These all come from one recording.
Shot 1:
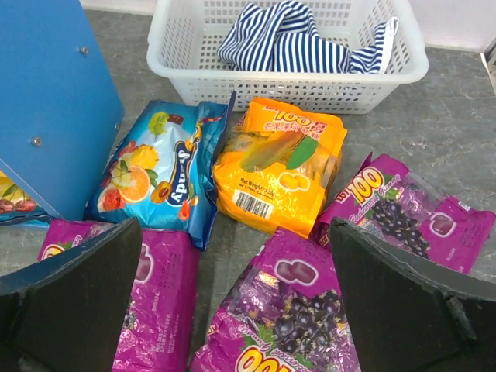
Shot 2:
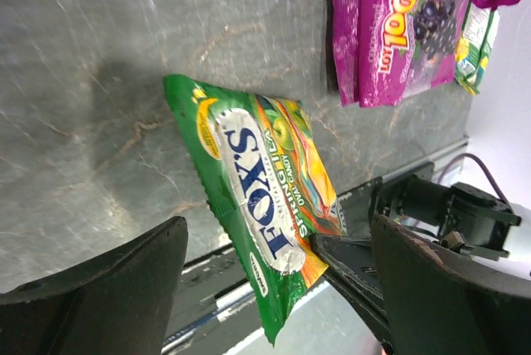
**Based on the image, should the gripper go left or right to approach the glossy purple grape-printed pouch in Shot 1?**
right

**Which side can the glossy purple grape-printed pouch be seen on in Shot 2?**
right

